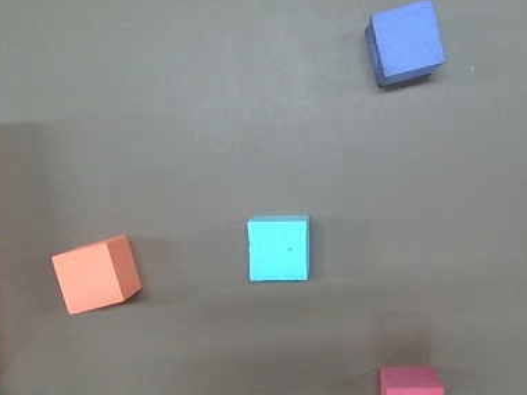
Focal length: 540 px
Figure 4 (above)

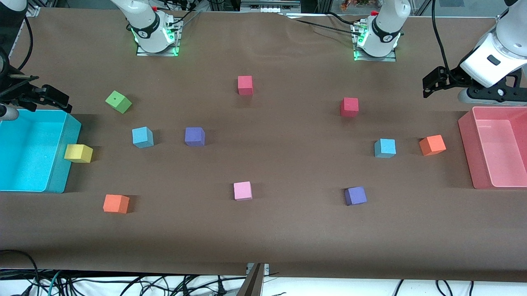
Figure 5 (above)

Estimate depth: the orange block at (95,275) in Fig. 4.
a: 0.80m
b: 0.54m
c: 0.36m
b: 0.54m
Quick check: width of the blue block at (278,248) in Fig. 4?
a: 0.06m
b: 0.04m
a: 0.06m
